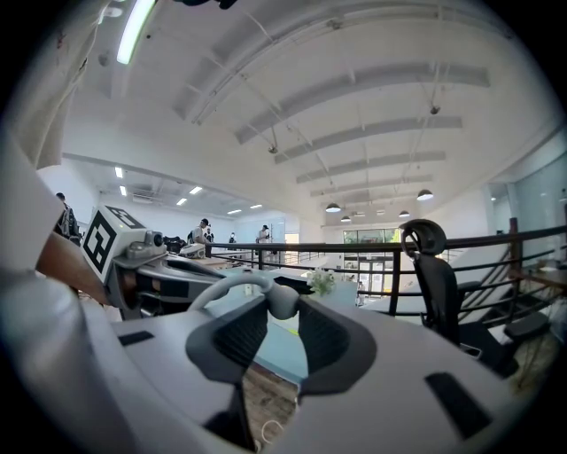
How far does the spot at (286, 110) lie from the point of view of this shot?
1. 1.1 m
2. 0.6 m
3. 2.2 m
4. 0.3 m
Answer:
3
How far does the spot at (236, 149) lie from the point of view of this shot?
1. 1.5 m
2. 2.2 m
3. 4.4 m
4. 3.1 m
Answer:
4
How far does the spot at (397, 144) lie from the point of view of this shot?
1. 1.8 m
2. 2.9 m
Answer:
2
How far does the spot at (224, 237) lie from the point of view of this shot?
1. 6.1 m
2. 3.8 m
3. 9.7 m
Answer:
1
